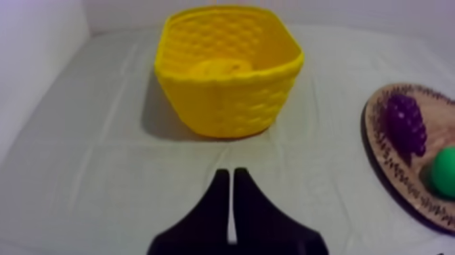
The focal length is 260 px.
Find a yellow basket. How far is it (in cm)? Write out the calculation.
Position in the image: (230, 102)
Edges: (154, 71), (299, 71)
Size in pixels = 299 - 154 = 145 px
Real size ≈ 17.6 cm
Depth = focal length × real size / size in pixels = 260 × 17.6 / 145 = 31.6 cm
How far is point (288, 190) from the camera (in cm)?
30.3
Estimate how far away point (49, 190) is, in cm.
30.9
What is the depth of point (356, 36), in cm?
62.7
